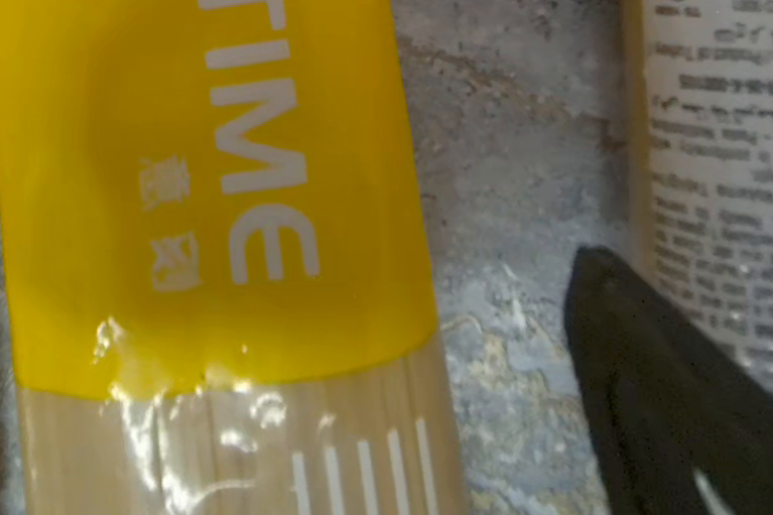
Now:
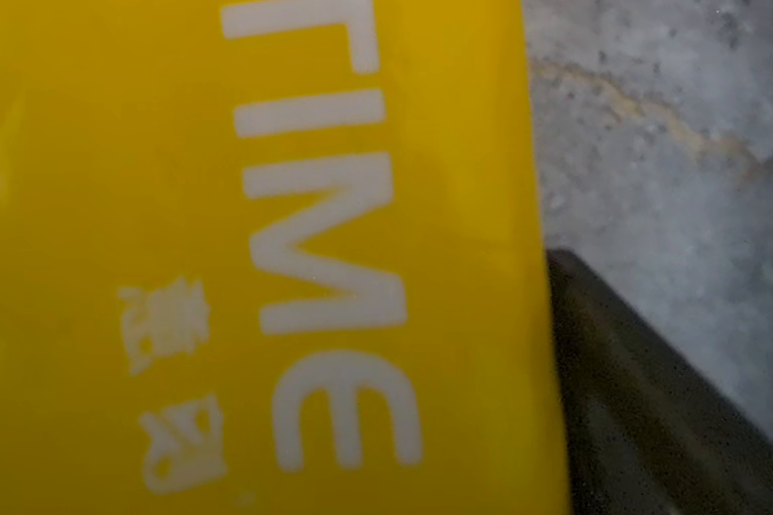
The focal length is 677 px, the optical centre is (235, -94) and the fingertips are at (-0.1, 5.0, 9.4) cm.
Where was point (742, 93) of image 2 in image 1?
[556, 69]
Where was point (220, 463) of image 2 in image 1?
[196, 277]
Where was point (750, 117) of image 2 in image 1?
[563, 86]
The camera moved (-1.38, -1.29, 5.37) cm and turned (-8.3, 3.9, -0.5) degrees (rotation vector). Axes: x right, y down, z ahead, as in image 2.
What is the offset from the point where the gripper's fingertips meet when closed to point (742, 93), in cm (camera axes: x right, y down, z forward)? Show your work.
In image 1: (556, 69)
Lens distortion: small
Without the rotation = (556, 69) rotated by (8.3, -3.9, 0.5) degrees = (494, -33)
Shift in x = 494 - 742 = -248 px
Pixels from centre = 494 - 235 = 259 px
Depth = (focal length × move right - pixels from centre × move ahead) / shift = (677 × (-1.38) - 259 × 5.37) / (-248) = (-934.26 - 1390.83) / (-248) = -2325.09 / (-248) = 9.4 cm
Right of the camera ≈ 7.1 cm
Down from the camera ≈ 2.4 cm
Offset = (right, down, depth) - fingertips = (7.1, 2.4, 9.4) - (-0.1, 5.0, 9.4) = (7.2, -2.6, 0.0) cm
Between the fingers? no
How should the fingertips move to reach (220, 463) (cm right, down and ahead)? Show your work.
In image 1: (196, 277)
Lens distortion: small
Without the rotation = (196, 277) rotated by (8.3, -3.9, 0.5) degrees = (151, 159)
Shift in y = 159 - 463 = -304 px
Pixels from centre = 159 - (-94) = 253 px
Depth = (focal length × move down - pixels from centre × move ahead) / shift = (677 × (-1.29) - 253 × 5.37) / (-304) = (-873.33 - 1358.61) / (-304) = -2231.94 / (-304) = 7.3 cm
Right of the camera ≈ -0.1 cm
Down from the camera ≈ 5.7 cm
Offset = (right, down, depth) - fingertips = (-0.1, 5.7, 7.3) - (-0.1, 5.0, 9.4) = (0.0, 0.7, -2.1) cm
Between the fingers? yes
